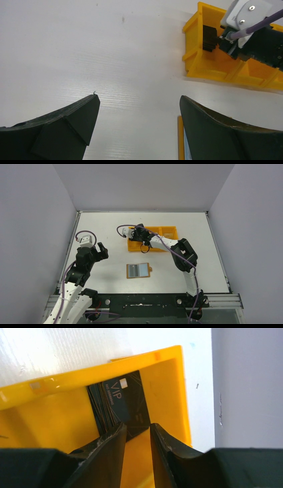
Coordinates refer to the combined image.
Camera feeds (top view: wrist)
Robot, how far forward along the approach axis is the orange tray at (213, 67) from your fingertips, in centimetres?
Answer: 21.2 cm
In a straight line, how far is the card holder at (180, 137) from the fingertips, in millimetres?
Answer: 235 mm
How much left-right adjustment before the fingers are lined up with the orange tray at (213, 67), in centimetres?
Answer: 20.2 cm right
